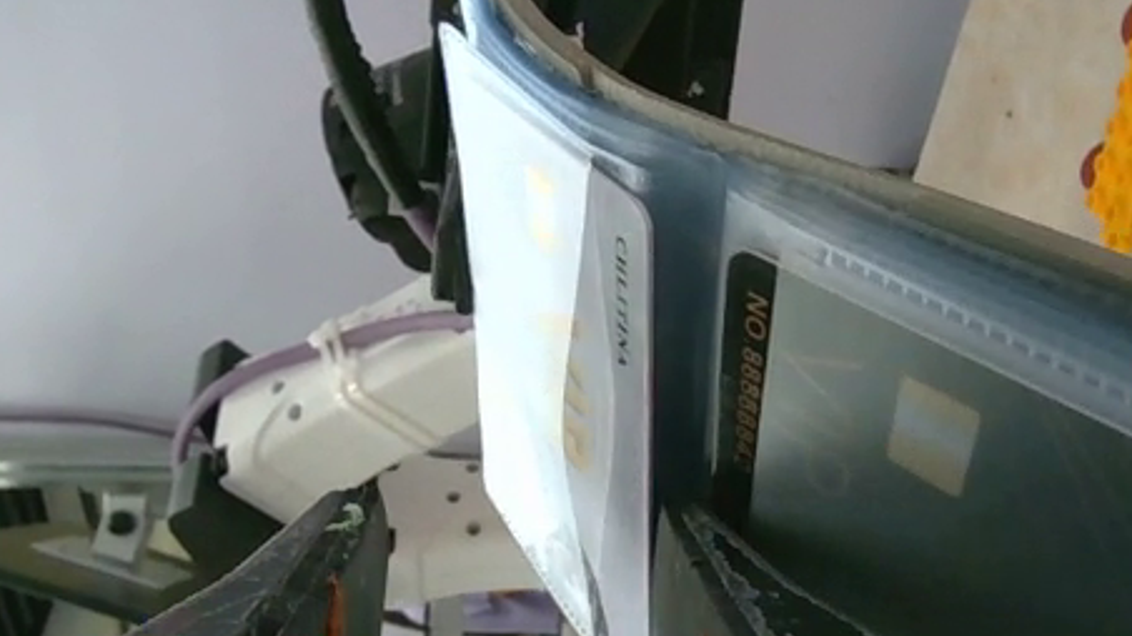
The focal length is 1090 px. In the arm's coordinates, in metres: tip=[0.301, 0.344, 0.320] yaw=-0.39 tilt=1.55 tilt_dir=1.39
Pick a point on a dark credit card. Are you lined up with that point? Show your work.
Dark credit card: pixel (1020, 542)
Going straight down, the gripper lands at: (601, 513)
Gap right in the picture: about 0.050 m
Gap up in the picture: about -0.019 m
Picture right, in the arm's axes = (cos(yaw), sin(yaw)) = (cos(-0.39), sin(-0.39)) = (0.925, -0.380)
Picture up, in the arm's axes = (-sin(yaw), cos(yaw)) = (0.380, 0.925)
Move = gap right * picture right + gap up * picture up = 0.050 * (0.925, -0.380) + (-0.019) * (0.380, 0.925) = (0.039, -0.037) m
Goal = tip + move = (0.301, 0.344) + (0.039, -0.037) = (0.340, 0.307) m
Distance to move = sqrt(0.039^2 + (-0.037)^2) = 0.054 m
Lined up (within 0.02 m)? 0.054 >= 0.02, so no
